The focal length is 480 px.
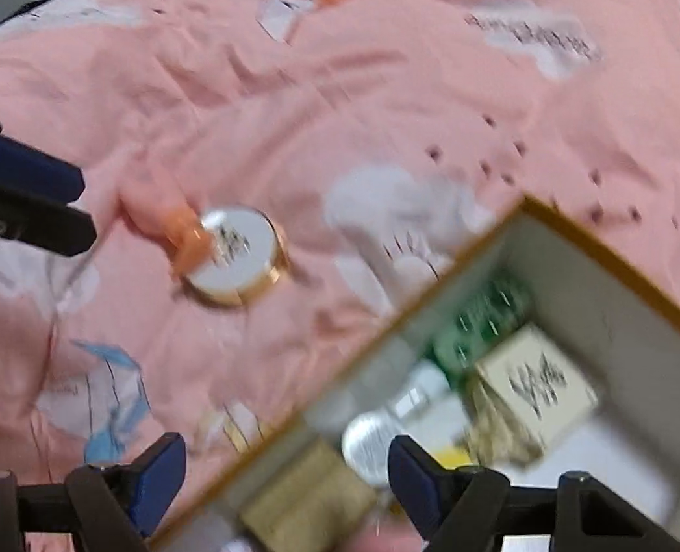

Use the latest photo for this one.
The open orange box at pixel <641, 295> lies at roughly 0.230 m from the camera.
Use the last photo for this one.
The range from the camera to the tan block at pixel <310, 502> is 0.211 m.
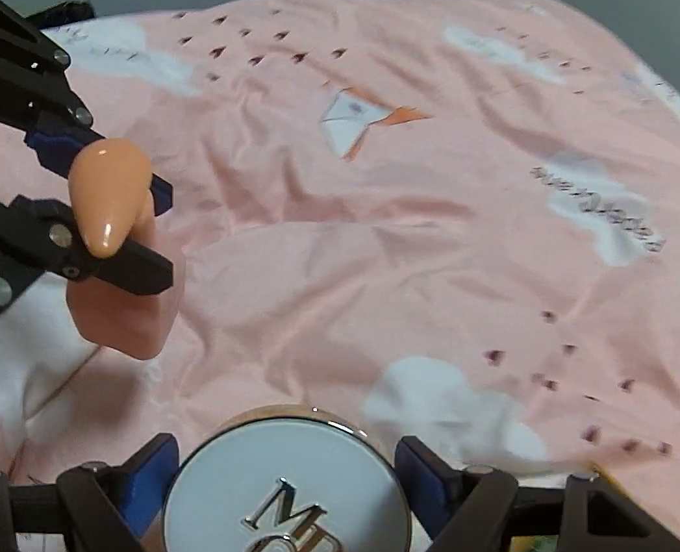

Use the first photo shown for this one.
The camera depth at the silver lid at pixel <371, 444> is 0.253 m.
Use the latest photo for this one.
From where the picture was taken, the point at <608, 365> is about 0.390 m away.
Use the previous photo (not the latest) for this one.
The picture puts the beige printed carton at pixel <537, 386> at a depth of 0.271 m.
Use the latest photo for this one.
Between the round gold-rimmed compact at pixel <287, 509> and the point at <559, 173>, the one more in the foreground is the round gold-rimmed compact at pixel <287, 509>.
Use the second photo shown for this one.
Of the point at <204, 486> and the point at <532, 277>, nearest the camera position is the point at <204, 486>.
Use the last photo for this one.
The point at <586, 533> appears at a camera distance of 0.062 m.
